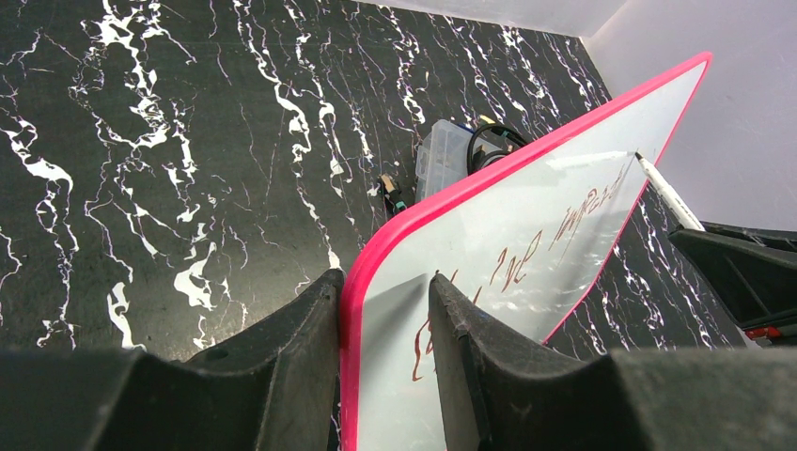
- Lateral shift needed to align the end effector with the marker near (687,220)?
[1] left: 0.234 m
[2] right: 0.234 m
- 2
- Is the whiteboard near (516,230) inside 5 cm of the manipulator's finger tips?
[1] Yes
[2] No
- 2
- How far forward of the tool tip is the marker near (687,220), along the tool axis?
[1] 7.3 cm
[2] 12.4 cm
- 2
